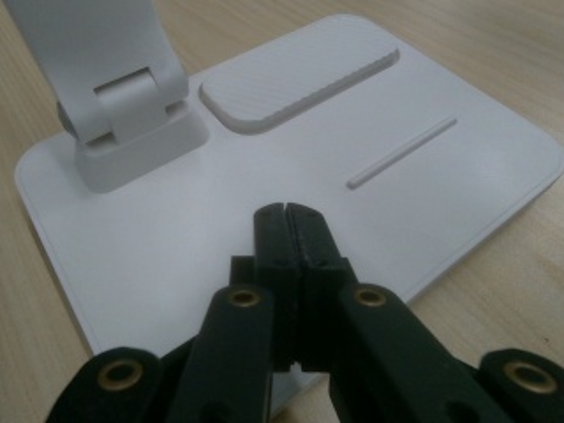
Check whether the spot at (437, 148) lies at a greater depth than the hinge at (127, 110).
Yes
Check whether the spot at (110, 279) lies at a greater depth than the spot at (249, 184).
No
Check whether the spot at (55, 148) lies at a greater depth than the spot at (487, 55).
No
